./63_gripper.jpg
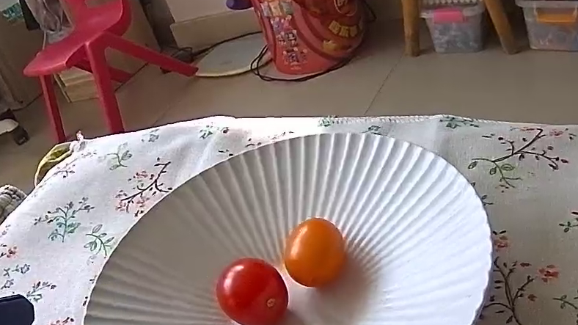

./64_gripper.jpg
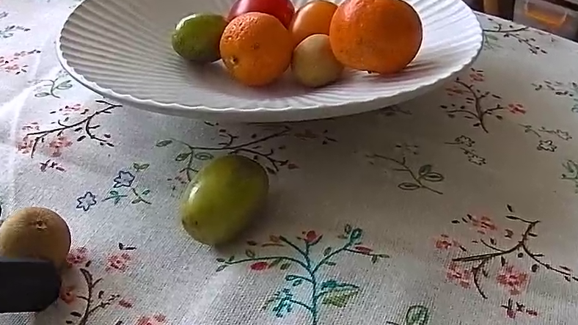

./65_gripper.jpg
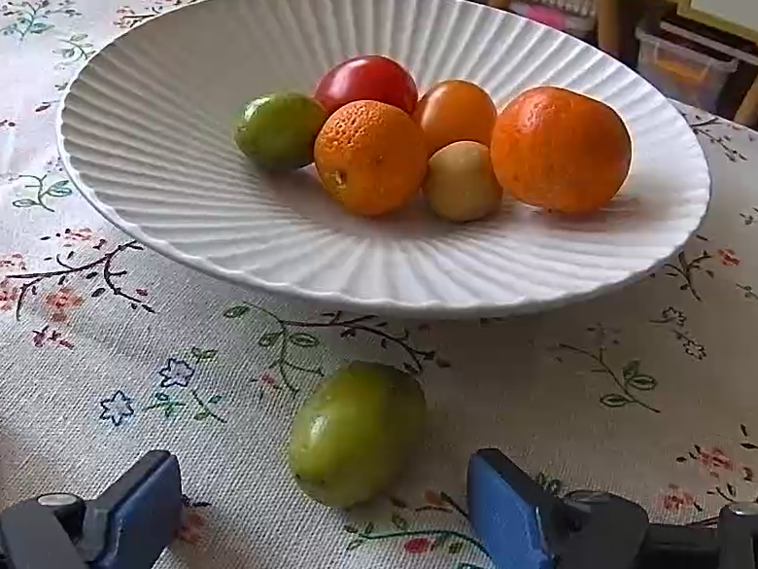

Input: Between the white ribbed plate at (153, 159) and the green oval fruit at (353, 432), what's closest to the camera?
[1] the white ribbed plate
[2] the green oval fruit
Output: 2
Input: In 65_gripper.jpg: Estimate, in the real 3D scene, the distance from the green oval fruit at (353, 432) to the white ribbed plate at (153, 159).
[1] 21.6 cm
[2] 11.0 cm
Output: 2
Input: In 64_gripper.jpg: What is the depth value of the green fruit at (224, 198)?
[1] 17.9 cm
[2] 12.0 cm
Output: 1
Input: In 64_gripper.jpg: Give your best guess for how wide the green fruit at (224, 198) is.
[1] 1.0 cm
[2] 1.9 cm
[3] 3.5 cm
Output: 3
